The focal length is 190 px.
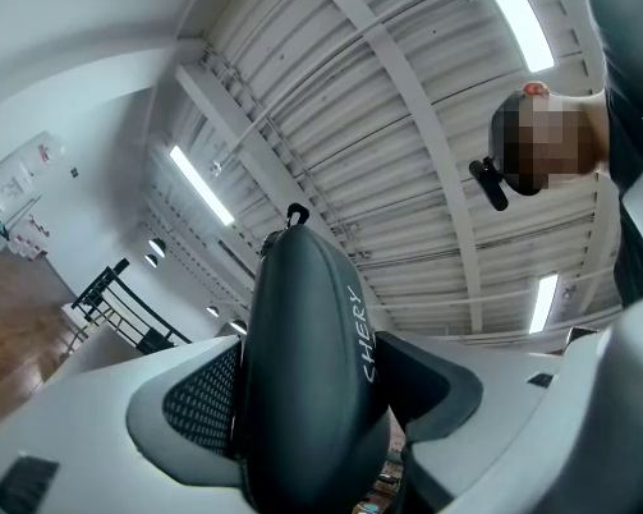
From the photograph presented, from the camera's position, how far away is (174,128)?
226.2 centimetres

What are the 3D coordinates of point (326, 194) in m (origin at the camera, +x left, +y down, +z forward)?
(-0.068, -0.775, 2.313)

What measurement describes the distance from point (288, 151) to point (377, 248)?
174.9 cm

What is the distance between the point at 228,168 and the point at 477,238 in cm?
351.2

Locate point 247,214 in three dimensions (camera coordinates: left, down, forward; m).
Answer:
(1.298, -0.740, 3.149)

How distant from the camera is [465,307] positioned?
281.7 centimetres

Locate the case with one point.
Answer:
[301, 312]

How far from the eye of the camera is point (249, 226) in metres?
3.39

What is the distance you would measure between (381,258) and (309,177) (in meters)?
1.55

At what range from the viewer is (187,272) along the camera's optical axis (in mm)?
5620

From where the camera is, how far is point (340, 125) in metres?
1.63

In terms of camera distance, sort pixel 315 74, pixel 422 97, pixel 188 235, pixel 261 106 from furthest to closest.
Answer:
pixel 188 235 → pixel 261 106 → pixel 315 74 → pixel 422 97

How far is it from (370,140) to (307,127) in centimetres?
67.3

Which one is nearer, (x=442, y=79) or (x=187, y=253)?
(x=442, y=79)

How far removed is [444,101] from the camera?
3.798 feet

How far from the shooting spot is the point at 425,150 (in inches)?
60.00

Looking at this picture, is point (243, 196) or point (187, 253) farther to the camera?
point (187, 253)

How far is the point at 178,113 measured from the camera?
2026 millimetres
